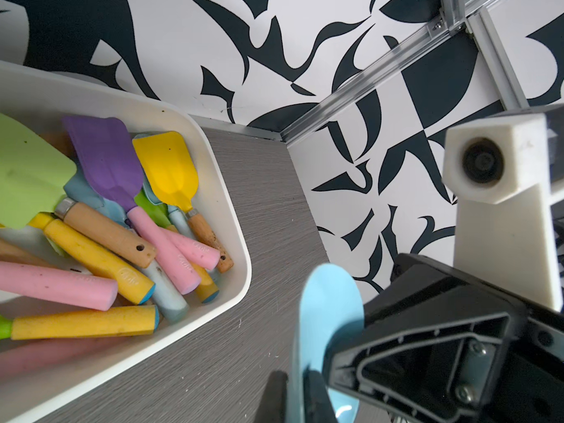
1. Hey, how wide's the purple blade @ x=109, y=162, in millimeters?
61 mm
